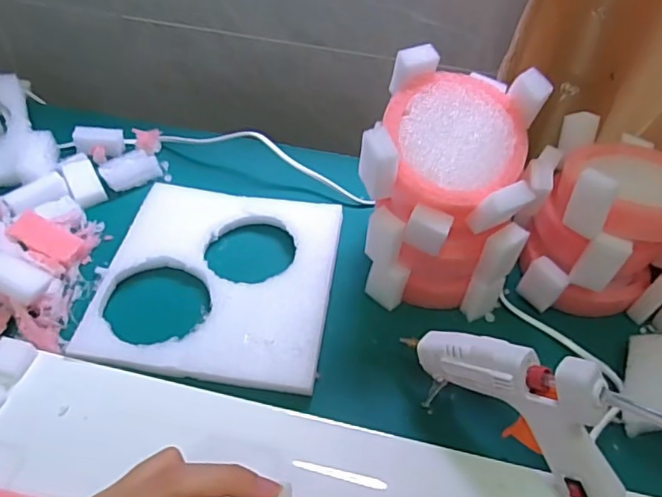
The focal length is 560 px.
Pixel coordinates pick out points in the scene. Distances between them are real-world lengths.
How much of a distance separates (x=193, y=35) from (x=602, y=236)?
52.0 cm

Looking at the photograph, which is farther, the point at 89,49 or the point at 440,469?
the point at 89,49

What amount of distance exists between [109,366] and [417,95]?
0.287 meters

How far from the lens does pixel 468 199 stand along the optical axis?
36.6 centimetres

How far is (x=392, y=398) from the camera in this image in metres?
0.402

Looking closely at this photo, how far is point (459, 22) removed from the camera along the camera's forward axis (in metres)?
0.571

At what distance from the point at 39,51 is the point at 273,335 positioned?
0.578m

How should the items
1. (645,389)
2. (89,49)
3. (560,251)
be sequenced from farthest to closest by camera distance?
1. (89,49)
2. (560,251)
3. (645,389)

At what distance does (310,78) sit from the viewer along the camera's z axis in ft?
2.200

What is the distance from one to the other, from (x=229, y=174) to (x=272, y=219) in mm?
100

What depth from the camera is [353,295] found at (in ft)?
1.496

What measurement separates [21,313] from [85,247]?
0.268 ft

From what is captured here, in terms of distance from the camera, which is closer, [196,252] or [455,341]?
[455,341]

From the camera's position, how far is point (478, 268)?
0.412 m

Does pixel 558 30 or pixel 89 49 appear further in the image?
pixel 89 49

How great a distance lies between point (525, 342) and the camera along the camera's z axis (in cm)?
44.4

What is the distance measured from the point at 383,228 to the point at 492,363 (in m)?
0.126

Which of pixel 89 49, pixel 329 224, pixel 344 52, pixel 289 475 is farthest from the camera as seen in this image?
pixel 89 49

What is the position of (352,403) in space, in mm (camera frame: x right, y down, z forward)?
(15, 110, 398)

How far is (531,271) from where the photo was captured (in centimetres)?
44.2

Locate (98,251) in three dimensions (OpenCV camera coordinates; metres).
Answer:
(-0.198, 0.003, 0.475)

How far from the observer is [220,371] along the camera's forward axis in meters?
0.394

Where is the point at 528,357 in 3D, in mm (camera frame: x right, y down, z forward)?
(112, 62, 318)
